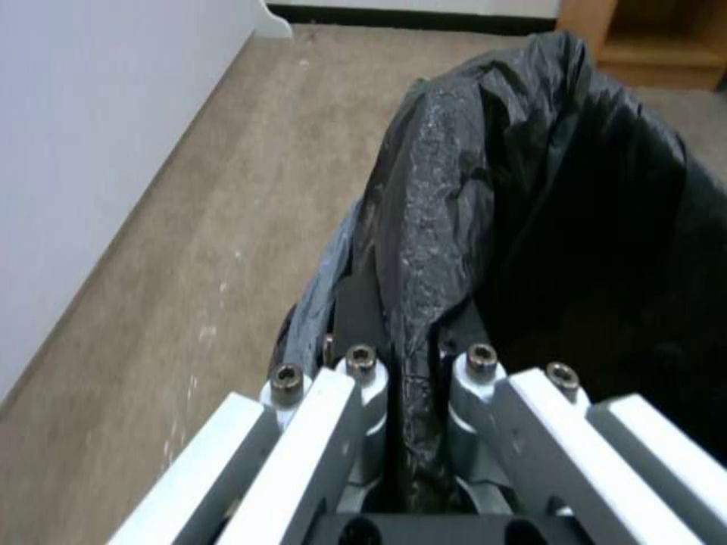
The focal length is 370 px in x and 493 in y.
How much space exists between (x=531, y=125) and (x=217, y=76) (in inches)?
42.43

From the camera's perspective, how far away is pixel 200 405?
519 millimetres

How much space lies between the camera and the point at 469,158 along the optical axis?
0.13 m

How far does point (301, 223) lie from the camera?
74.3 centimetres

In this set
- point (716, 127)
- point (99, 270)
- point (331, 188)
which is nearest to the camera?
point (99, 270)

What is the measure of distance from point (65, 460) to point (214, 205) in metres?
0.42

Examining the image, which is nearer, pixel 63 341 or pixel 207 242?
pixel 63 341

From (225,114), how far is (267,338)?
599mm

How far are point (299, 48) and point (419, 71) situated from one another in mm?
415

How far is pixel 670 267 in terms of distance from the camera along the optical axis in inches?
6.99

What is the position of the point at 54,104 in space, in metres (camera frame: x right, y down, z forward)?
(-0.464, -0.190, 0.547)

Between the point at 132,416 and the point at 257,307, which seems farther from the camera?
the point at 257,307

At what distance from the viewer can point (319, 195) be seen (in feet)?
2.61

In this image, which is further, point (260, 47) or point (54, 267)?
point (260, 47)

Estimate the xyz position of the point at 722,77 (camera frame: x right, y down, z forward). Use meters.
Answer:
(1.103, -0.450, 1.118)

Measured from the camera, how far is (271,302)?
2.060 feet

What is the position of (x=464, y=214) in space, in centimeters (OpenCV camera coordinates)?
(3.3, -1.4, 11.8)

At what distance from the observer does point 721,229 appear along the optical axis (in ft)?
0.53

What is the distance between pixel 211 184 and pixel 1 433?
1.537ft

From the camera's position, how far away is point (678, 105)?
1.07m

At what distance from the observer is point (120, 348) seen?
56.7cm

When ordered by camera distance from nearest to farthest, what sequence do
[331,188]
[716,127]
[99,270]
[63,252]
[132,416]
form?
[132,416] → [63,252] → [99,270] → [331,188] → [716,127]

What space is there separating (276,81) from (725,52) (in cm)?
134.5
